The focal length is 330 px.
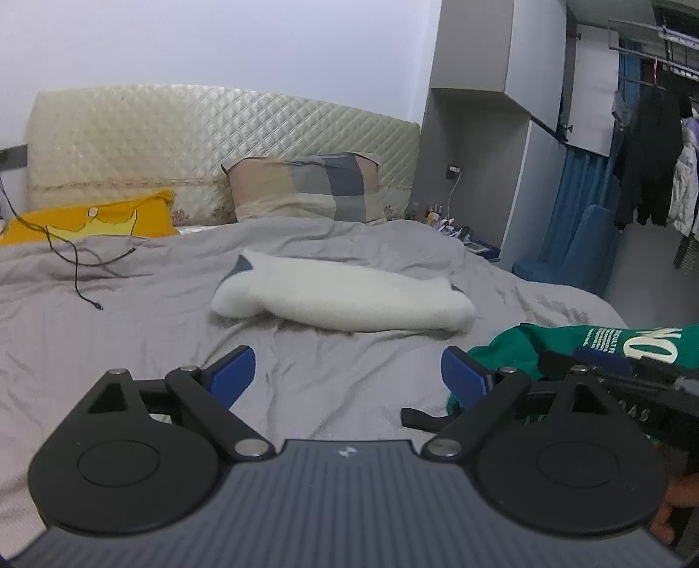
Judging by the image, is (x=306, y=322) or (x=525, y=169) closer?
(x=306, y=322)

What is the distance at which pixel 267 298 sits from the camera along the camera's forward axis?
59.5 cm

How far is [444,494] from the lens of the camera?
0.046m

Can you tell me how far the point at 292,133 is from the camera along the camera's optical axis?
4.032 ft

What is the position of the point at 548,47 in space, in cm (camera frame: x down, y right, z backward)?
(-129.9, 115.2, -125.5)

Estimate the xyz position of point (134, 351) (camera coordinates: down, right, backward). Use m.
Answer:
(0.127, -0.354, -0.448)

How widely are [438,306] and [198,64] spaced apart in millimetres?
1197

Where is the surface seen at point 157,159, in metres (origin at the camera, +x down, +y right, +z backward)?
(-0.419, -0.691, -0.989)

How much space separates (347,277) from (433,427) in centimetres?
39.5

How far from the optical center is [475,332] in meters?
0.699

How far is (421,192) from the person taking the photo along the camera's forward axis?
1.768 meters

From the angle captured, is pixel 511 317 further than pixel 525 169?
No

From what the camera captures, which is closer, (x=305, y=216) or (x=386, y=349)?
(x=386, y=349)

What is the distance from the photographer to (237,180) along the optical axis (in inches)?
42.90

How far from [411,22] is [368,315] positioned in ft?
5.492

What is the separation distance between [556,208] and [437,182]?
3.270 feet

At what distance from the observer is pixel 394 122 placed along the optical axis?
1469 mm

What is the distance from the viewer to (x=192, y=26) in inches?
34.34

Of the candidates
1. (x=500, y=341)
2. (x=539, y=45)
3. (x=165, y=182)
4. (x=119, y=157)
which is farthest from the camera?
(x=539, y=45)

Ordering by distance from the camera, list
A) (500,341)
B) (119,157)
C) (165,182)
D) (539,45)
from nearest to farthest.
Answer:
(500,341)
(119,157)
(165,182)
(539,45)

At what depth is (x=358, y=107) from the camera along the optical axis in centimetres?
143.4

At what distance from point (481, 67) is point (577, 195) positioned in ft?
4.116

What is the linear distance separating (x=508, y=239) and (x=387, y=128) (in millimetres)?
914
